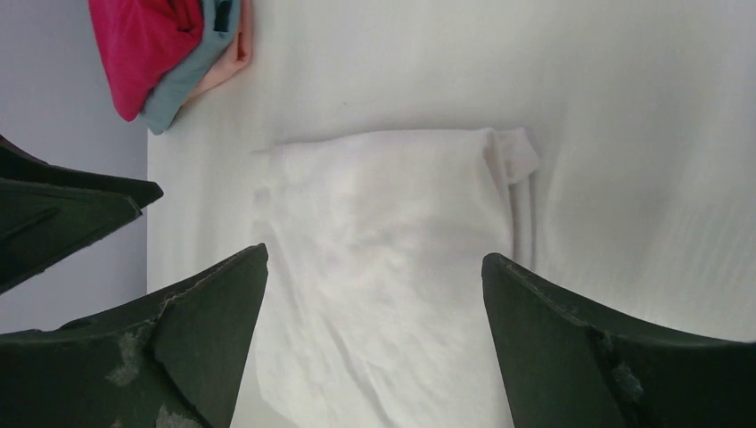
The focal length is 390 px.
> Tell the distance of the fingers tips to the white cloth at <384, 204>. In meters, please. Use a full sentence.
The straight-line distance between the gripper tips and the white cloth at <384, 204> is 0.080m.
